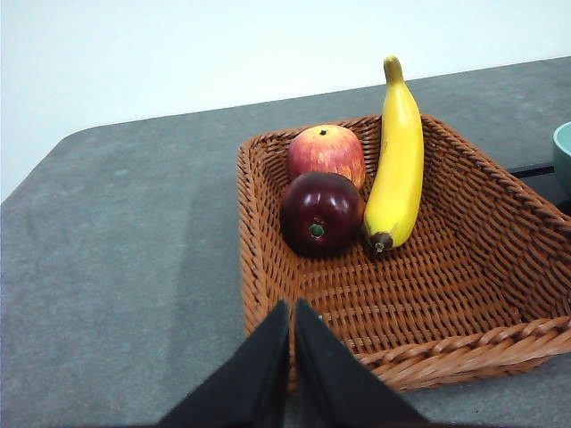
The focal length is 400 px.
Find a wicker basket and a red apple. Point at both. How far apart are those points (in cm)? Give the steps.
Wicker basket: at (446, 303), depth: about 27.0 cm
Red apple: at (326, 153), depth: about 33.6 cm
Offset in the image plane: about 13.2 cm
Depth offset = 33.6 - 27.0 = 6.6 cm
Straight-line distance = sqrt(offset in the image plane^2 + depth offset^2) = sqrt(13.2^2 + 6.6^2) = 14.8 cm
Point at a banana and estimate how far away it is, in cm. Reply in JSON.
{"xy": [396, 161], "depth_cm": 33.6}
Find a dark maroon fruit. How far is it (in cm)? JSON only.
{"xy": [322, 212], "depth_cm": 29.1}
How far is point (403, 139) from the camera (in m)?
0.351
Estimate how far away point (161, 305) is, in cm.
30.6
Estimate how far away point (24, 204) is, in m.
0.470
